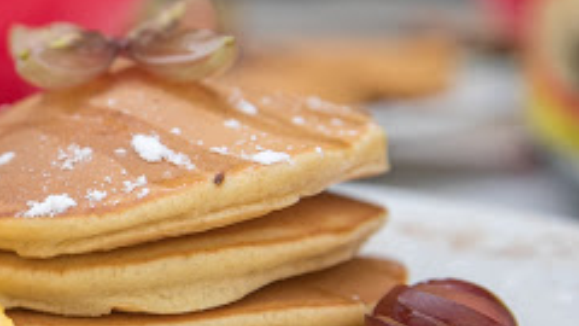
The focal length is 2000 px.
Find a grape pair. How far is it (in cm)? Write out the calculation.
Location: (145, 44)
Opposite edges: (13, 59), (230, 37)
Span in the image = sqrt((230 - 13)**2 + (59 - 37)**2) = 218 px
Physical span ~ 4.2 cm
Depth = focal length * physical span / span in the image = 2000 * 4.2 / 218 = 38.5 cm
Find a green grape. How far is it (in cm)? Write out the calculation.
Location: (184, 54)
Opposite edges: (129, 54), (237, 51)
Span in the image = sqrt((237 - 129)**2 + (54 - 51)**2) = 108 px
Physical span ~ 2.1 cm
Depth = focal length * physical span / span in the image = 2000 * 2.1 / 108 = 38.9 cm
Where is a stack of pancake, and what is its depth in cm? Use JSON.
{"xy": [158, 223], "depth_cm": 35.6}
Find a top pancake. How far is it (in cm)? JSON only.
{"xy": [131, 165], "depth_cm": 36.4}
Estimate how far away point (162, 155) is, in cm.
36.4
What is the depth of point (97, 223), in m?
0.35
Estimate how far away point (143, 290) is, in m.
0.36
